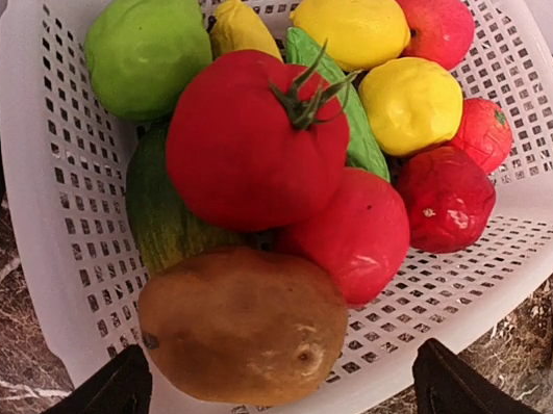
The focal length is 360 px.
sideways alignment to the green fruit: left by 6.7 cm
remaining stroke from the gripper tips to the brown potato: 1.7 cm
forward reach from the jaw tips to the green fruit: 10.5 cm
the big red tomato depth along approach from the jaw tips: 5.1 cm
